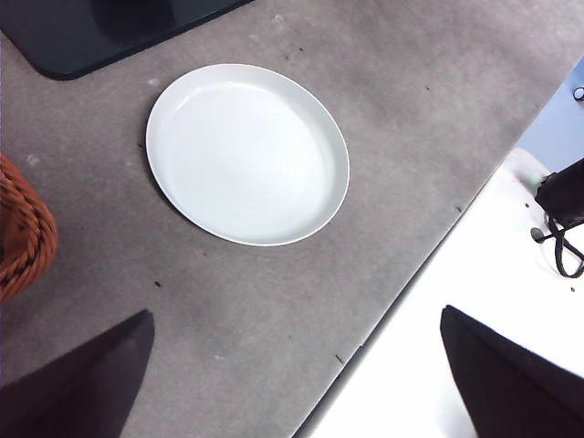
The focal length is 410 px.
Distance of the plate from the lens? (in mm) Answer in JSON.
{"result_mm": 388}
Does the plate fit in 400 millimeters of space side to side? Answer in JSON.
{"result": true}
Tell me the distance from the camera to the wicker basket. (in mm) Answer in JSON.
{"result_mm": 245}
